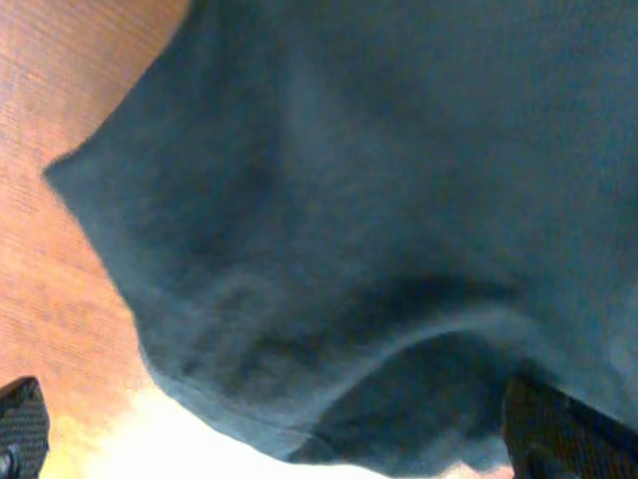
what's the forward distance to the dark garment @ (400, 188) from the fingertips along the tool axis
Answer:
2.3 inches
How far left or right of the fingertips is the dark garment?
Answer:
Right: 1.4 inches
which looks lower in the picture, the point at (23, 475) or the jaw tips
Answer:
The point at (23, 475)
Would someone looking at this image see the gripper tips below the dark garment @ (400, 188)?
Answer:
Yes
